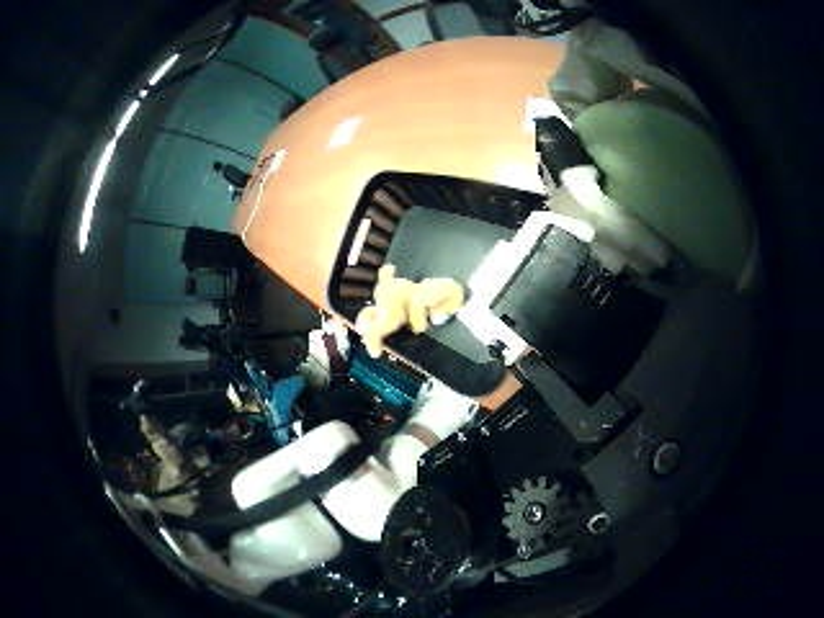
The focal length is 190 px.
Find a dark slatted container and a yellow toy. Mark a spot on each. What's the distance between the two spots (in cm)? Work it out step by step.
Dark slatted container: pixel (426, 243), depth ≈ 43.3 cm
Yellow toy: pixel (405, 305), depth ≈ 32.0 cm
Offset across the image ≈ 14.8 cm
Depth offset = 43.3 - 32.0 = 11.3 cm
Straight-line distance = √(offset across the image² + depth offset²) = √(14.8² + 11.3²) = 18.6 cm
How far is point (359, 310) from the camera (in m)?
0.427
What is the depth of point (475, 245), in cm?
37.7
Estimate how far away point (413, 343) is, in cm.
35.7
